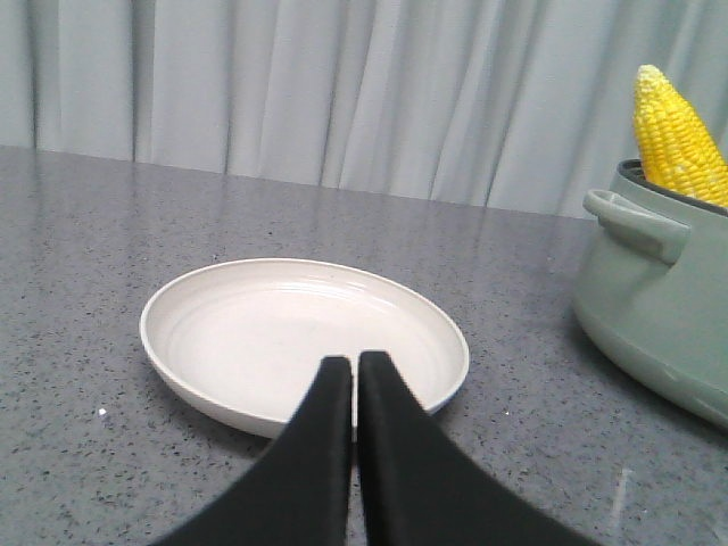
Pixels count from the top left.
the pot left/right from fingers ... 19.1 cm right
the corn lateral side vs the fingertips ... right
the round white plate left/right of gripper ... left
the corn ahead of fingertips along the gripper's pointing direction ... 25.8 cm
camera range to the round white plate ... 36.4 cm
